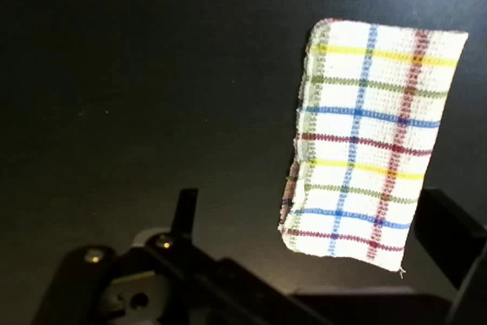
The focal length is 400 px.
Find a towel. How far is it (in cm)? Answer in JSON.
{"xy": [380, 68], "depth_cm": 38.0}
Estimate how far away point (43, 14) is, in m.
0.392
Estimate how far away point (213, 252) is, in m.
0.468
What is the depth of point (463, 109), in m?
0.391
